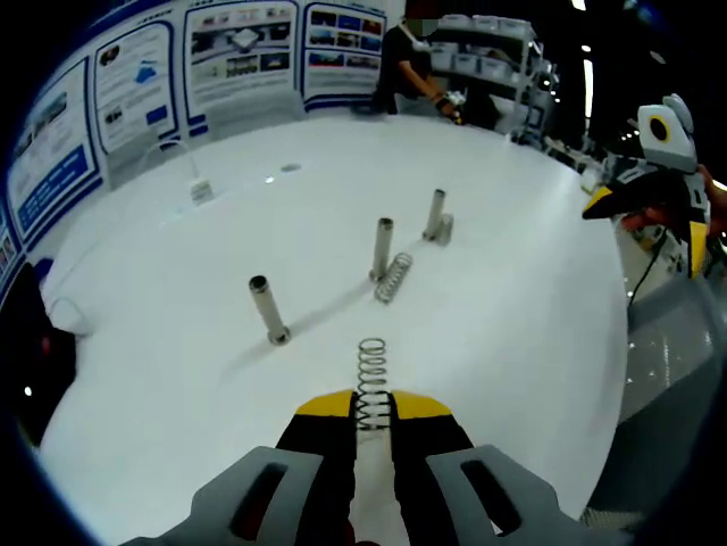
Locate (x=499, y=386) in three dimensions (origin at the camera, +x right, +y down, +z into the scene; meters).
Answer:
(0.096, 0.078, 0.144)

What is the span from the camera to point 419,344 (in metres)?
0.169

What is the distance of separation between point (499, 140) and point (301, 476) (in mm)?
1398

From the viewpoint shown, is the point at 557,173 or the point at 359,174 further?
the point at 557,173

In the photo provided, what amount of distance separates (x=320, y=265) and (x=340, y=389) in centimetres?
11.7

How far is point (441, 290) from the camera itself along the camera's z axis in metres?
0.208

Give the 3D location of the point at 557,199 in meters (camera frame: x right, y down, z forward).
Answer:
(0.478, -0.199, 0.445)

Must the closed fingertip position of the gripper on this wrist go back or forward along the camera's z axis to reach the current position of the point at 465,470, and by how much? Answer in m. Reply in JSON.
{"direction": "back", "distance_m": 0.066}

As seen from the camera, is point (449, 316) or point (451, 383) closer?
point (451, 383)

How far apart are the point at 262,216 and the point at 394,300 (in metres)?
0.199

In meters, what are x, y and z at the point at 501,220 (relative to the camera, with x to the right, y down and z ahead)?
(0.201, -0.088, 0.315)

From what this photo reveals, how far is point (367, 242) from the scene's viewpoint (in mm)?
249

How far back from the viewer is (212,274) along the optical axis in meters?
0.205

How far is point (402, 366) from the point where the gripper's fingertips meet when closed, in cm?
4.6

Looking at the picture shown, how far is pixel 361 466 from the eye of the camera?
108 millimetres

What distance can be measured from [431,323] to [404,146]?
540 mm

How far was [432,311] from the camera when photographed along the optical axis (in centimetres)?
19.2

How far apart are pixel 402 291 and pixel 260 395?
139 mm

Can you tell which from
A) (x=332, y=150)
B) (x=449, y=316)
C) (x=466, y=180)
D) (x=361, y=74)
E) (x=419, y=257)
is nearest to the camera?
(x=449, y=316)

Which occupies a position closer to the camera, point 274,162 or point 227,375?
point 227,375

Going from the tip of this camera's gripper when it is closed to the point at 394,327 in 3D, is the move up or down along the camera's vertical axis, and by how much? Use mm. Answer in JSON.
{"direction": "up", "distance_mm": 22}

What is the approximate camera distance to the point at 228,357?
149mm

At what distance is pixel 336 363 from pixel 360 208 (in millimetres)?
205

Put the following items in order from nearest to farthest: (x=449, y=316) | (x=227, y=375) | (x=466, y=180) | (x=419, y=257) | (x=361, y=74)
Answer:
(x=227, y=375), (x=449, y=316), (x=419, y=257), (x=466, y=180), (x=361, y=74)

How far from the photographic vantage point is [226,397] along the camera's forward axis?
0.128 metres

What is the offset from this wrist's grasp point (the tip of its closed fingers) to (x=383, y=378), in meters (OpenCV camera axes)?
(0.007, 0.007, 0.034)

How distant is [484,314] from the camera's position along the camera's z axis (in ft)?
0.626
